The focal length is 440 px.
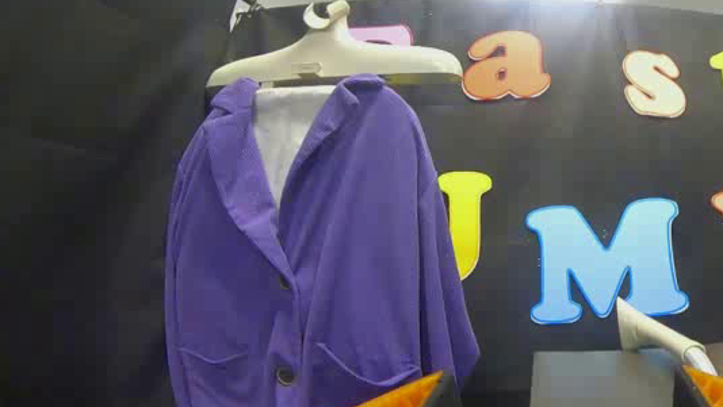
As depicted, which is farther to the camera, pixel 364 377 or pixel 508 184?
pixel 508 184

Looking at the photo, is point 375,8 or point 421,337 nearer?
point 421,337

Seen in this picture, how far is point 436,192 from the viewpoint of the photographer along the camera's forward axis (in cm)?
51.6

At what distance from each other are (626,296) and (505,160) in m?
0.452

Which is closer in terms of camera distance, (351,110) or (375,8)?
(351,110)

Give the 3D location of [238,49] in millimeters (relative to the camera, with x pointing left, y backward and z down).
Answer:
(472, -1416, -566)

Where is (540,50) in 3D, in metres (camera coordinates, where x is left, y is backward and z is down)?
(-0.439, -1.027, -0.465)

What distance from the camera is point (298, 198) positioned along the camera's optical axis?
50.1cm

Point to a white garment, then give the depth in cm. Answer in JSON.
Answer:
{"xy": [275, 137], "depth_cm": 55.7}

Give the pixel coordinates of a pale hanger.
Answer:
[332,52]

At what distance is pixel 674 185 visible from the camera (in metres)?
0.829

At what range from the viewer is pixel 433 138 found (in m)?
1.044

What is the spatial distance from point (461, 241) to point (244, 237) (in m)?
0.578

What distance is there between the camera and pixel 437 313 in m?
0.468

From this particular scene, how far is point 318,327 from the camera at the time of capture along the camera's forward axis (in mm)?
461

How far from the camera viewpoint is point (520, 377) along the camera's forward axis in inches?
33.13

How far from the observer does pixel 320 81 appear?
0.567 meters

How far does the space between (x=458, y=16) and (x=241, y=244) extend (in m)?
0.960

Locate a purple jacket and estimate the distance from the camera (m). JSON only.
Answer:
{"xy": [314, 279], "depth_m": 0.476}

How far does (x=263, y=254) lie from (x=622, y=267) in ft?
2.460
